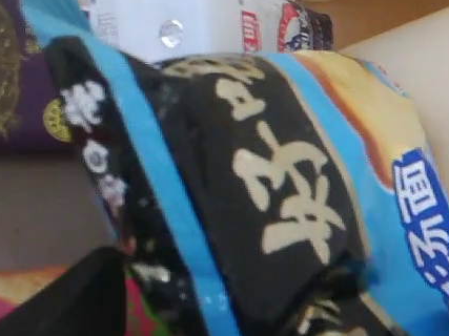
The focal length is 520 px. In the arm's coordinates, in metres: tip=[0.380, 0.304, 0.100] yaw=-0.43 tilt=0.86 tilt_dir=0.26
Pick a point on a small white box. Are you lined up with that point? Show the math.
Small white box: pixel (170, 5)
Where the gripper would land if lowered vertically: (292, 279)
Gap right in the image: about -0.016 m
Gap up in the image: about 0.073 m
Image right, in the arm's axes = (cos(yaw), sin(yaw)) = (cos(-0.43), sin(-0.43)) = (0.909, -0.417)
Image up, in the arm's axes = (-sin(yaw), cos(yaw)) = (0.417, 0.909)
Move = gap right * image right + gap up * image up = -0.016 * (0.909, -0.417) + 0.073 * (0.417, 0.909) = (0.016, 0.073) m
Target = tip + move = (0.380, 0.304) + (0.016, 0.073) = (0.396, 0.377) m
Length of the move = sqrt(0.016^2 + 0.073^2) = 0.075 m
Lined up (within 0.02 m)? 0.075 >= 0.02, so no
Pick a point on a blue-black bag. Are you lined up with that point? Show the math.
Blue-black bag: pixel (276, 205)
Where the gripper would land if lowered vertically: (292, 279)
Gap right in the image: about -0.024 m
Gap up in the image: about 0.016 m
Image right, in the arm's axes = (cos(yaw), sin(yaw)) = (cos(-0.43), sin(-0.43)) = (0.909, -0.417)
Image up, in the arm's axes = (-sin(yaw), cos(yaw)) = (0.417, 0.909)
Move = gap right * image right + gap up * image up = -0.024 * (0.909, -0.417) + 0.016 * (0.417, 0.909) = (-0.015, 0.025) m
Target = tip + move = (0.380, 0.304) + (-0.015, 0.025) = (0.365, 0.329) m
Length of the move = sqrt((-0.015)^2 + 0.025^2) = 0.029 m
Lined up (within 0.02 m)? 0.029 >= 0.02, so no
